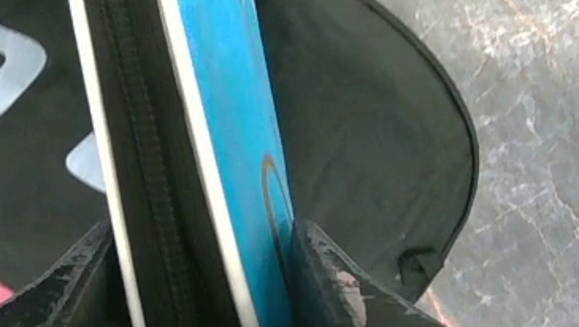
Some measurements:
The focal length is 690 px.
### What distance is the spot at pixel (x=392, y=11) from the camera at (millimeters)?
337

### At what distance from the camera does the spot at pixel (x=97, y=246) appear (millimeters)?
120

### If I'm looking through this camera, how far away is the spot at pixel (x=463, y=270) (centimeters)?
38.1

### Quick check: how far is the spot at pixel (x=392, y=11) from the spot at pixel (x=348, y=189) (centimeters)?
8.8

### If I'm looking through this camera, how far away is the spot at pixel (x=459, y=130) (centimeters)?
33.5

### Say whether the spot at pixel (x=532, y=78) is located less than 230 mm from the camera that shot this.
no

